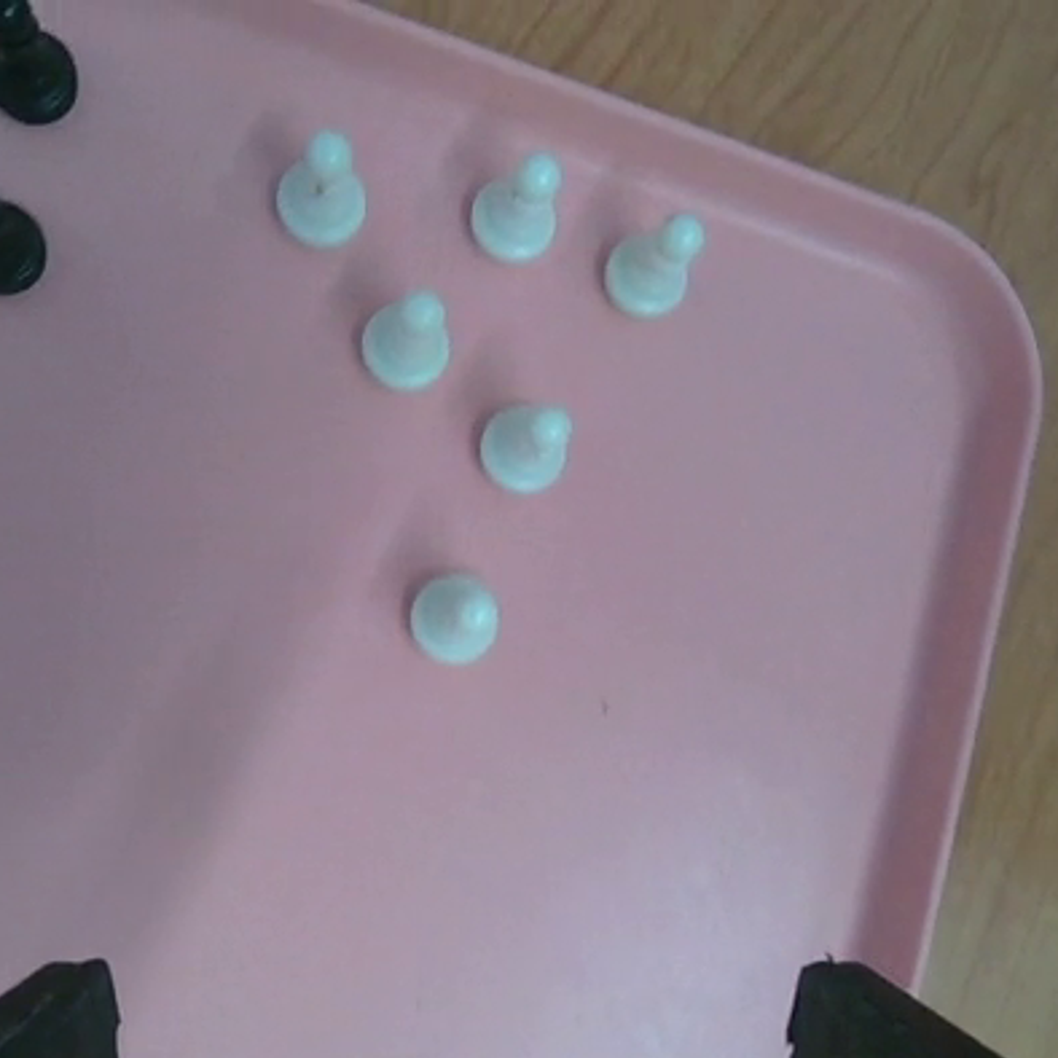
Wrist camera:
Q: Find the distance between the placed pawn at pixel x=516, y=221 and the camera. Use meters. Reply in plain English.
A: From the lens, the placed pawn at pixel x=516, y=221 is about 0.189 m away.
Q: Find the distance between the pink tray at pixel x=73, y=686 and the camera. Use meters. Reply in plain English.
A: From the lens, the pink tray at pixel x=73, y=686 is about 0.181 m away.
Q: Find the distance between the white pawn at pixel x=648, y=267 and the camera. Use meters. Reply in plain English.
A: From the lens, the white pawn at pixel x=648, y=267 is about 0.190 m away.
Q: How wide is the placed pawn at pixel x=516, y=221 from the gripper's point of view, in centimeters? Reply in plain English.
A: The real width of the placed pawn at pixel x=516, y=221 is roughly 1.4 cm.
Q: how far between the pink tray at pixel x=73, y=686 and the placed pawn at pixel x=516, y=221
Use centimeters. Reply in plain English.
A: A string stretched from the pink tray at pixel x=73, y=686 to the placed pawn at pixel x=516, y=221 would measure 11.4 cm.
